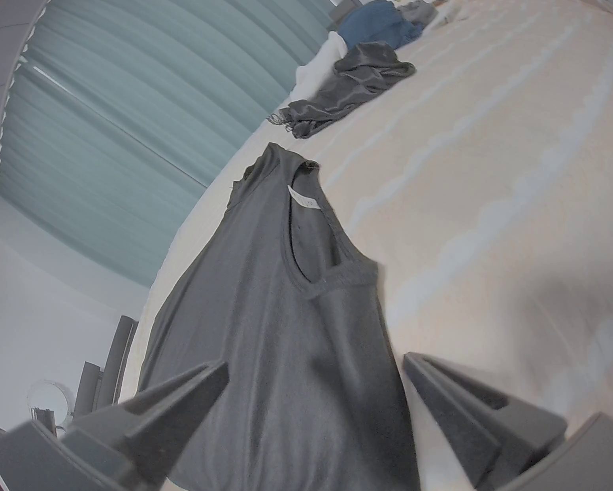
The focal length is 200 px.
Let me know the depth of the point at (409, 221).
Options: 3.7 centimetres | 21.8 centimetres | 12.1 centimetres | 6.7 centimetres
Answer: 12.1 centimetres
Which of the two, the point at (434, 213) or the point at (383, 404), is further from the camera?
Options: the point at (383, 404) | the point at (434, 213)
Answer: the point at (434, 213)
Is the point at (398, 83) nearer than 50 centimetres to the camera or not?
Options: Yes | No
Answer: Yes
How far from the camera would you say the point at (212, 90) is?
Options: 245.4 centimetres | 118.4 centimetres
Answer: 118.4 centimetres
The point at (175, 110) or the point at (244, 230): which one is nearer the camera?
Options: the point at (175, 110) | the point at (244, 230)
Answer: the point at (244, 230)
